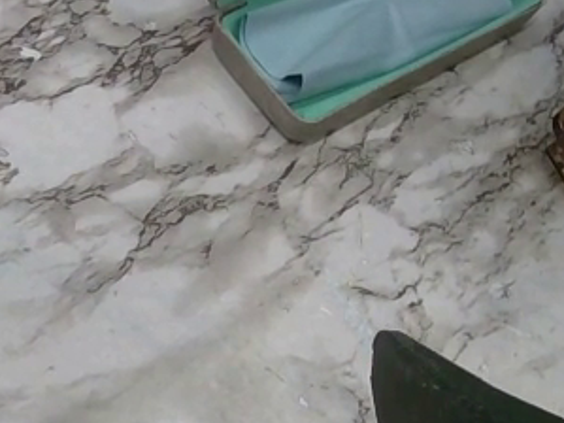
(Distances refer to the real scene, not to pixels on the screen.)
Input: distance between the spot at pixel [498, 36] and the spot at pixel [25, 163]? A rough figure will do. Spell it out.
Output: Twenty-three centimetres
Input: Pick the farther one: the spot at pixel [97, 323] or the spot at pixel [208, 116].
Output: The spot at pixel [208, 116]
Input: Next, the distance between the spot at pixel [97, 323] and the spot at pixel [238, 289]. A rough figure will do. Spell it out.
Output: Six centimetres
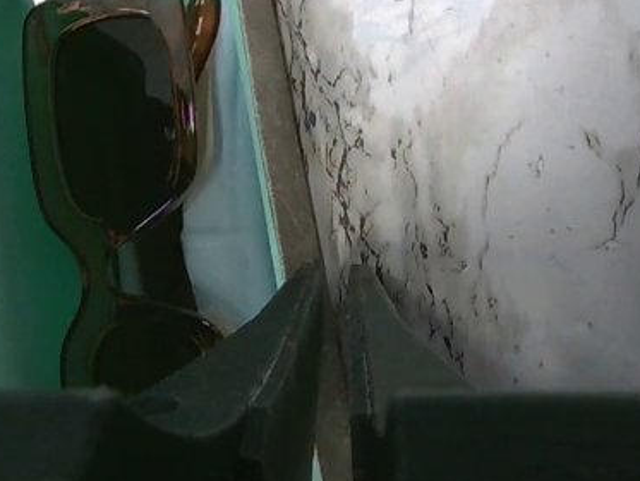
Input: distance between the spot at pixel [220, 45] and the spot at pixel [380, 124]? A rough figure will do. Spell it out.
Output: Five centimetres
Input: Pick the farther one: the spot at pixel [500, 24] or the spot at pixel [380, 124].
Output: The spot at pixel [380, 124]
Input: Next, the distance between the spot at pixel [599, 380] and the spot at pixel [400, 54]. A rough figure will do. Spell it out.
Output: Eight centimetres
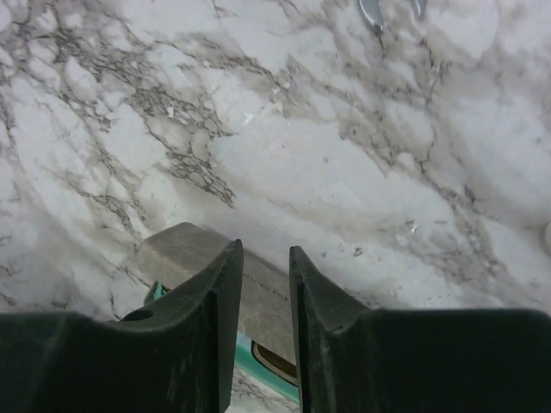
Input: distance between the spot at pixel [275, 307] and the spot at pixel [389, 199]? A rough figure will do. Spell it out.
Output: Thirteen centimetres
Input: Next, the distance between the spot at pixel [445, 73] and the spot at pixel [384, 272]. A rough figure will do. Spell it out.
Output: Fifteen centimetres
